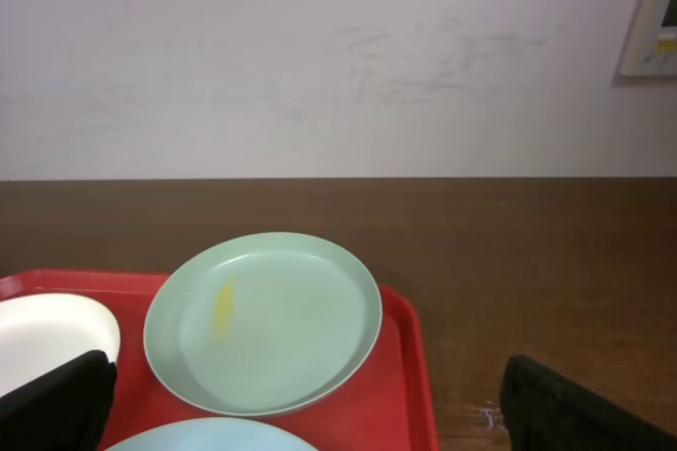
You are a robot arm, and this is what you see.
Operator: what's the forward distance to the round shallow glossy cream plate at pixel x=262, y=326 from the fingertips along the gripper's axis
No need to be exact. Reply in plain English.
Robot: The axial distance from the jaws to the round shallow glossy cream plate at pixel x=262, y=326 is 20 cm.
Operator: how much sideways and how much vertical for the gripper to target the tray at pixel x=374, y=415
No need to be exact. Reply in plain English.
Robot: To aim the arm at the tray, jog it 5 cm to the right and 16 cm down.
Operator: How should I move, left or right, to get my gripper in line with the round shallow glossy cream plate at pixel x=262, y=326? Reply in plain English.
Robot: Horizontally, the round shallow glossy cream plate at pixel x=262, y=326 is offset from the gripper to the left.
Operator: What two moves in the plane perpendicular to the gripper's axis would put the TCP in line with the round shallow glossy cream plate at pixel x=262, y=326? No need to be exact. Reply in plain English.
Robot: The alignment correction needed for the round shallow glossy cream plate at pixel x=262, y=326 in the gripper's frame is 4 cm to the left and 15 cm down.
